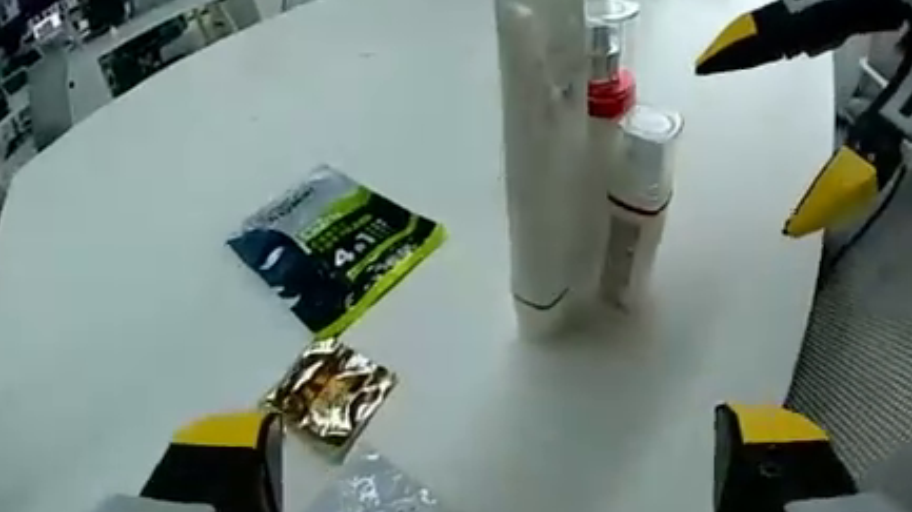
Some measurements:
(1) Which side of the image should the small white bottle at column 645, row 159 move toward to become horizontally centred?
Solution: left
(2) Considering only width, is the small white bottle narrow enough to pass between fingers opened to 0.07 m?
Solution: yes
